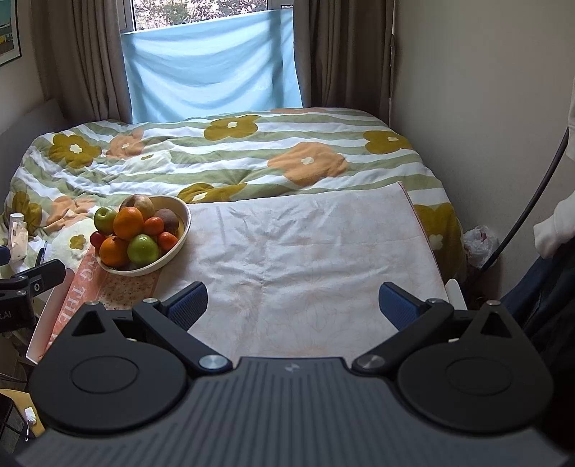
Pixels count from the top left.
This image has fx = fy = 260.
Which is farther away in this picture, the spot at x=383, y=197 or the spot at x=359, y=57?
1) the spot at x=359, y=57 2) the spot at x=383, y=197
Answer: 1) the spot at x=359, y=57
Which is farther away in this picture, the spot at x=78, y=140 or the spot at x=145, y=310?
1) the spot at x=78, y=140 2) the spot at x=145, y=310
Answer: 1) the spot at x=78, y=140
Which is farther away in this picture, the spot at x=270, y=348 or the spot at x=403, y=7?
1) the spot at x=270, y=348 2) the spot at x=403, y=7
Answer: 2) the spot at x=403, y=7
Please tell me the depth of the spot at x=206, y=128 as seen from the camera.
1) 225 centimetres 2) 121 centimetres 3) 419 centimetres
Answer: 2) 121 centimetres
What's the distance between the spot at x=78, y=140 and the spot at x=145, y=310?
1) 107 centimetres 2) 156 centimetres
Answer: 2) 156 centimetres
